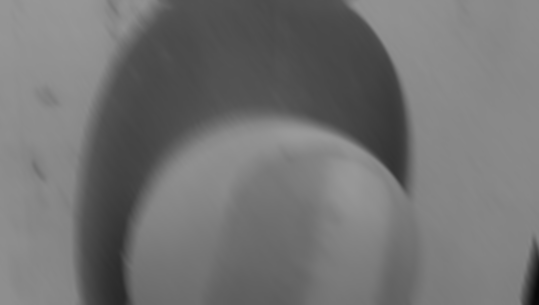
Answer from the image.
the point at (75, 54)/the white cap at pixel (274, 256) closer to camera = the white cap at pixel (274, 256)
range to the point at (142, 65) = 85 millimetres
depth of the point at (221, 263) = 57 millimetres
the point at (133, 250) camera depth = 64 millimetres
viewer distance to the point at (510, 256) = 282 millimetres
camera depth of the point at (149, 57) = 85 millimetres
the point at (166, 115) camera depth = 81 millimetres
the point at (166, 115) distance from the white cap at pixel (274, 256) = 32 millimetres
